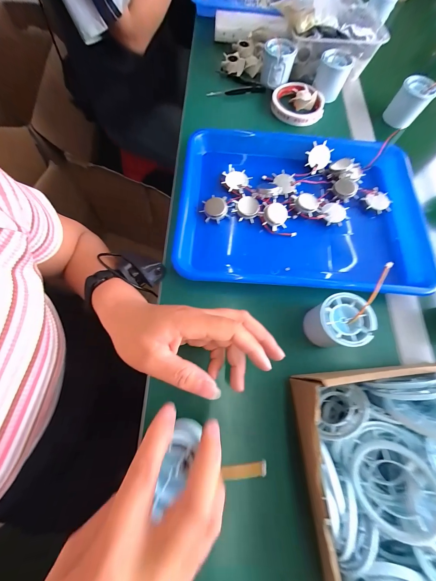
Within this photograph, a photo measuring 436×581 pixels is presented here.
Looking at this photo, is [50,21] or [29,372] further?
[50,21]

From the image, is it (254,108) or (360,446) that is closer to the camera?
(360,446)

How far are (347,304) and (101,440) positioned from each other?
38.5 centimetres

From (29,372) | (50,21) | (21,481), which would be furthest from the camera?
(50,21)

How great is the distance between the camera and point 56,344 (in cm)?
23.9

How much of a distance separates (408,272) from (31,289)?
0.446 metres

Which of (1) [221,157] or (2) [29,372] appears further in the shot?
(1) [221,157]

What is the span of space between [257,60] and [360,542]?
66.9cm

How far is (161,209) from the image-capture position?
786 mm

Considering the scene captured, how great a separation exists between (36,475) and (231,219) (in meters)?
0.445

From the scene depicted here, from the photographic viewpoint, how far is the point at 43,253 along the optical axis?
26.1cm

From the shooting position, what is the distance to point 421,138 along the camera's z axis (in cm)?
136.3

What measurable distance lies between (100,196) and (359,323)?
861 millimetres

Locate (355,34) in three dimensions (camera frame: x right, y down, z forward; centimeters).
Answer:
(23.1, -43.2, 36.7)

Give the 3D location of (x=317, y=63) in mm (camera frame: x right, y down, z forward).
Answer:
(179, -408, 391)

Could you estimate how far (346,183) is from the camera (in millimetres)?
319

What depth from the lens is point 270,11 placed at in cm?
43.7

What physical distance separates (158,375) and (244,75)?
53.9 cm

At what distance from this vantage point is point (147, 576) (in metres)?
0.114

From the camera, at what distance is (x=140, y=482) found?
13.6 cm

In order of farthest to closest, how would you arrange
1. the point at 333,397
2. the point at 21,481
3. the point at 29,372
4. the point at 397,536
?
the point at 21,481 → the point at 333,397 → the point at 29,372 → the point at 397,536

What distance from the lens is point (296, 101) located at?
389 millimetres

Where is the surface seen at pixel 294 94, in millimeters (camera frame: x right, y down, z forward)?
(137, -351, 391)
